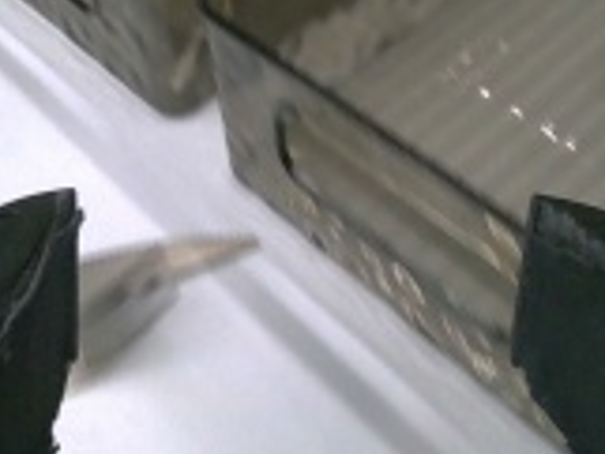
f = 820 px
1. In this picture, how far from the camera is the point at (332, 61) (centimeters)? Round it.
29 cm.
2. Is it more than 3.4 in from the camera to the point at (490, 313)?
Yes.
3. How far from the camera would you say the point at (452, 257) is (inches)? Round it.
8 in.
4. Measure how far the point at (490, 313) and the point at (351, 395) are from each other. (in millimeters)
49 mm.
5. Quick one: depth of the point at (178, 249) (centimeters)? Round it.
26 cm.
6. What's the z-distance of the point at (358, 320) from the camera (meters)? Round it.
0.25 m.
